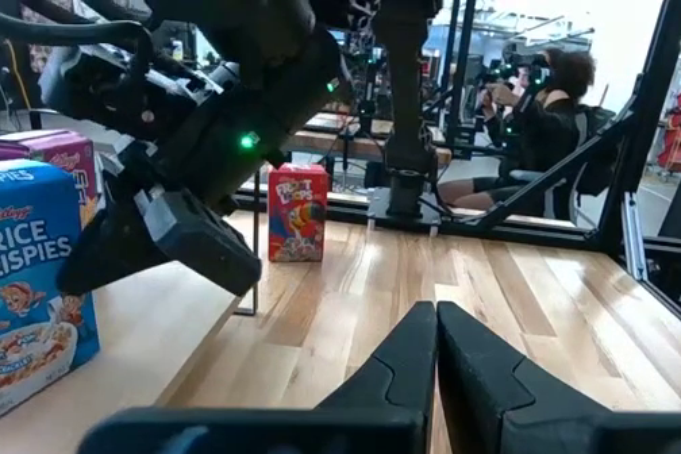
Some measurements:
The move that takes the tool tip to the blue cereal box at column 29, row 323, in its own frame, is 21.8 centimetres left, 6.8 centimetres down and 11.6 centimetres forward.
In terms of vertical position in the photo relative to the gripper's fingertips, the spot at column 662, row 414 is further down.
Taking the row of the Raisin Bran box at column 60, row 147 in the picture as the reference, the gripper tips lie below it.
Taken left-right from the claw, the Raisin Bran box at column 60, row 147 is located 27.3 centimetres left.
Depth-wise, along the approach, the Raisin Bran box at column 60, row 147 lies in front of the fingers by 24.2 centimetres.
